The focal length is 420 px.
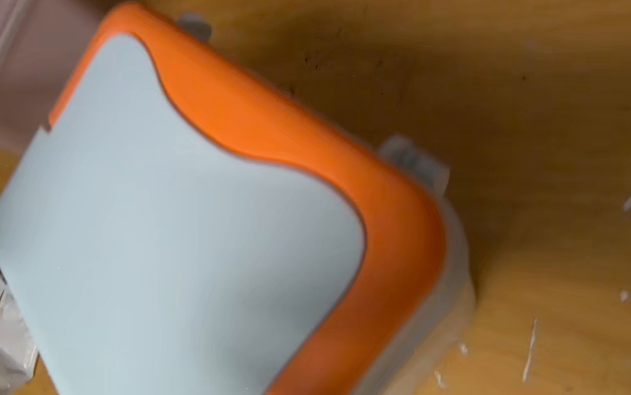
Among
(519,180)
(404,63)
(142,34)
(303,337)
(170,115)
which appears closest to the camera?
(303,337)

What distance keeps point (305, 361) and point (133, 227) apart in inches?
3.48

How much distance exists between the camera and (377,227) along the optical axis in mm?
127

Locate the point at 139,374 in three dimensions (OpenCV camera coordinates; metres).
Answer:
(-0.064, 0.060, 0.139)

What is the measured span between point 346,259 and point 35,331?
0.15 meters

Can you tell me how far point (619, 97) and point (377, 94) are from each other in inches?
5.38

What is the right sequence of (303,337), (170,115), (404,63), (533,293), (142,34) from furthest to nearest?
(404,63), (533,293), (142,34), (170,115), (303,337)

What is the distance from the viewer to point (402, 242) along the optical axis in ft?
0.41

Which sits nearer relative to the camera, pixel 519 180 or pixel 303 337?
pixel 303 337

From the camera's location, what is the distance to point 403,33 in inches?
12.76

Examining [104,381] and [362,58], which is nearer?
[104,381]

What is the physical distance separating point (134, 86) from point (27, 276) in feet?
0.33

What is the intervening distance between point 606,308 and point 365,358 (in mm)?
173

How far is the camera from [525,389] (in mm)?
229

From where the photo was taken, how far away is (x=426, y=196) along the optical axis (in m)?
0.13

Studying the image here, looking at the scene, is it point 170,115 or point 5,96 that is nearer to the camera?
point 170,115

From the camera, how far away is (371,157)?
0.14m

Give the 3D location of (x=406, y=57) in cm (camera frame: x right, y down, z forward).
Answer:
(6.2, -9.1, 31.7)

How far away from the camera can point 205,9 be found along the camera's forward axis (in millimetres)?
423

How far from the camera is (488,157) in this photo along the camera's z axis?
27.3 centimetres

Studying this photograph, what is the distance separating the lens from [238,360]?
0.13 meters

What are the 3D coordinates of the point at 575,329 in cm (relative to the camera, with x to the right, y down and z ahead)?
(13.3, 6.6, 23.0)
